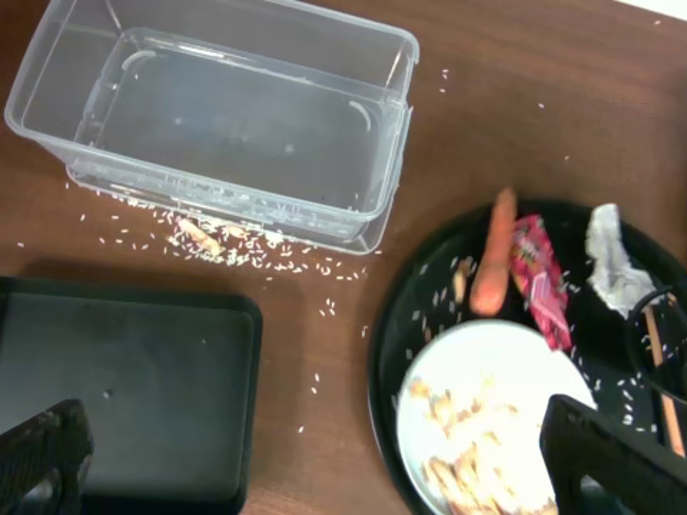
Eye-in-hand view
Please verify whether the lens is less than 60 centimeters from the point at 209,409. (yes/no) yes
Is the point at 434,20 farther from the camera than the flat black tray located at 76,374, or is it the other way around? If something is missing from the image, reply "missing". point at 434,20
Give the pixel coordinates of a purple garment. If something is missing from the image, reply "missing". missing
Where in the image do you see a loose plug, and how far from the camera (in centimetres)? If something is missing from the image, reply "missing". missing
